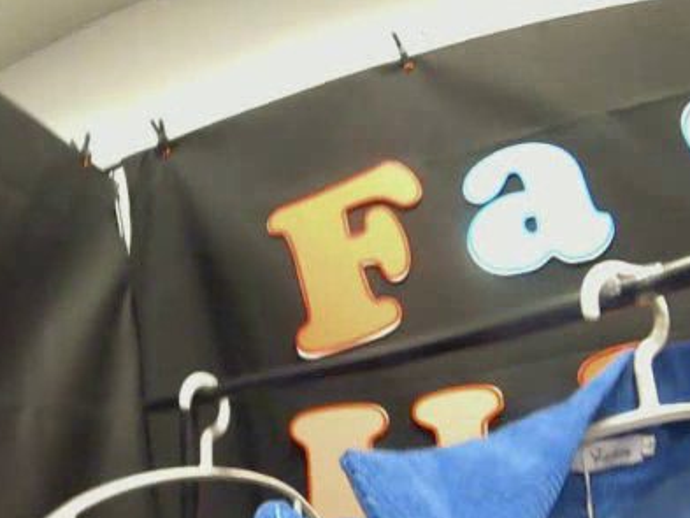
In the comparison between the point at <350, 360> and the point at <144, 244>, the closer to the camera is the point at <350, 360>.
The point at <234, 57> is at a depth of 1813 millimetres.
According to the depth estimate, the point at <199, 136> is 1127 millimetres from the camera.
